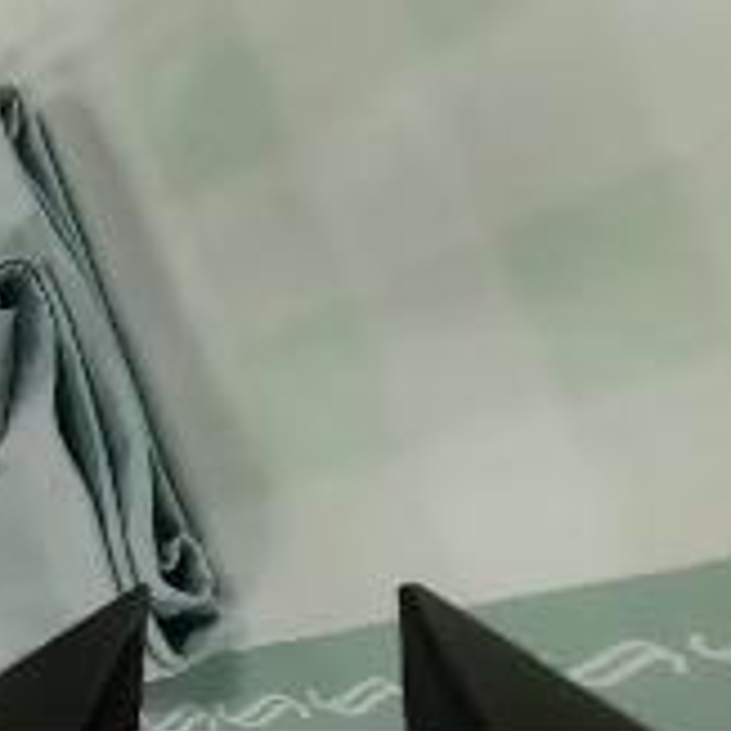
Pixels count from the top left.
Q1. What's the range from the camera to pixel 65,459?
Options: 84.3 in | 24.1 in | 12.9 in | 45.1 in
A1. 12.9 in

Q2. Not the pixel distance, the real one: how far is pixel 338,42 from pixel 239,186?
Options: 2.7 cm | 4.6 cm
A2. 4.6 cm

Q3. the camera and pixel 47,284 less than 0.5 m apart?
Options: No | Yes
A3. Yes

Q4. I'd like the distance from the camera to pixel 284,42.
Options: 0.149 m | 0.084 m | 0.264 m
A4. 0.264 m

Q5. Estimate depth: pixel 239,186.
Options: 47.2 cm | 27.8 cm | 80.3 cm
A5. 27.8 cm

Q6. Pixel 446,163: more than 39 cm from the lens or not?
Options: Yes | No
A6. No

